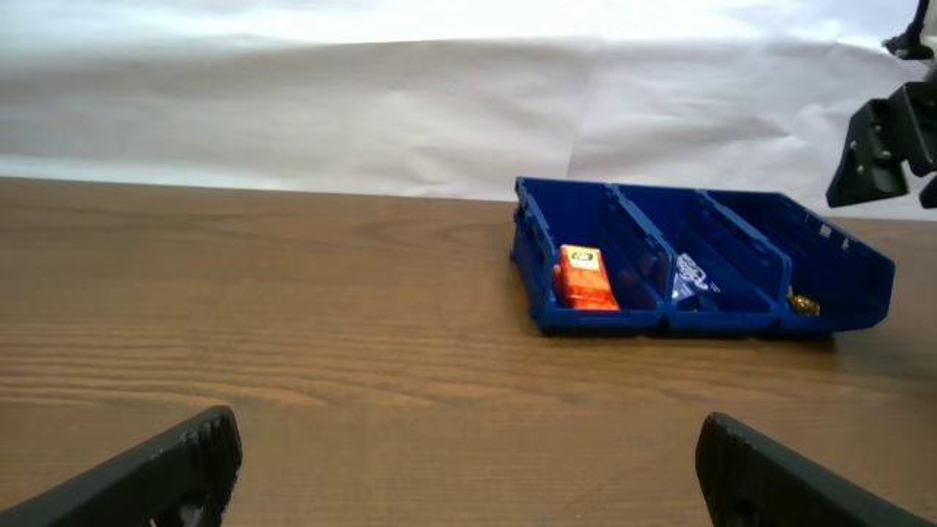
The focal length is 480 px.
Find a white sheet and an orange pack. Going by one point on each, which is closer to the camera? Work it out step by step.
White sheet: pixel (425, 97), depth ≈ 55.5 cm
Orange pack: pixel (580, 278), depth ≈ 39.5 cm
Depths: 39.5 < 55.5
Closer to the camera: orange pack
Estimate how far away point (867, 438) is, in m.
0.331
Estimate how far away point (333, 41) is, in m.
0.518
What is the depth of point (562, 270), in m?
0.405
